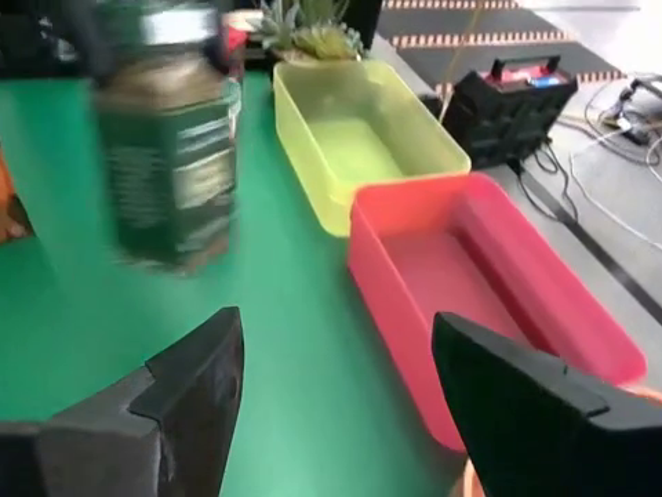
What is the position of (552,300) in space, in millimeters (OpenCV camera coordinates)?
(160, 37, 334)

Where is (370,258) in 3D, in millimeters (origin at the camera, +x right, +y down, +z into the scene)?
(27, 7, 323)

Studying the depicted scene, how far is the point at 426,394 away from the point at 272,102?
37.2 centimetres

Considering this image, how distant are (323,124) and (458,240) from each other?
20.1 centimetres

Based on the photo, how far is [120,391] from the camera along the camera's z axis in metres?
0.063

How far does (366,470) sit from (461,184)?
0.233 m

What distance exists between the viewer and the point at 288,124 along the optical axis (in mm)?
423

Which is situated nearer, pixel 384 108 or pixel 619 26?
pixel 384 108

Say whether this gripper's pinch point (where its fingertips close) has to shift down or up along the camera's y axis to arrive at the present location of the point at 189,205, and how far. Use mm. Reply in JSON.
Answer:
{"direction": "up", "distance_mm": 37}

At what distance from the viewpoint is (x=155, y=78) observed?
15.7cm

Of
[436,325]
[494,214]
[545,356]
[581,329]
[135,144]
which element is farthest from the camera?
[494,214]

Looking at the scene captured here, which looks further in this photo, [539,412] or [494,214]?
[494,214]

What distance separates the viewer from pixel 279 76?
17.04 inches

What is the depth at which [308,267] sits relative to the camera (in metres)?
0.364

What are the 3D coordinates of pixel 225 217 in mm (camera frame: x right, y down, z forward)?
(-48, -14, 201)

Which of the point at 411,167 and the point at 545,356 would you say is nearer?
the point at 545,356

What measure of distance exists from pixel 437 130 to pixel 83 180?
32.0 centimetres

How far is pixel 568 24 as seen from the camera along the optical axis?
11.341ft

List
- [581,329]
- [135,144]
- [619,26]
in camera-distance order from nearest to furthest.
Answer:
[135,144] → [581,329] → [619,26]

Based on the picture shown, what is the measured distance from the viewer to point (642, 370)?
27.7 cm

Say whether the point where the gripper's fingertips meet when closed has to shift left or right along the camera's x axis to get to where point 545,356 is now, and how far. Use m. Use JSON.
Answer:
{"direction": "right", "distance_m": 0.035}

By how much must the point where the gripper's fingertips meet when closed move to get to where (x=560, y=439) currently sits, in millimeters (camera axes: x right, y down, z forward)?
(29, 8, -45)

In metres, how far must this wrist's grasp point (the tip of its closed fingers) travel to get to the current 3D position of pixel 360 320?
0.234

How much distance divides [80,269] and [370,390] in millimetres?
228

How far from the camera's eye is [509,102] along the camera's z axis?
1733mm

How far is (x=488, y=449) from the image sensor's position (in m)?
0.084

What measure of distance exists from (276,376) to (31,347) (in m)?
0.161
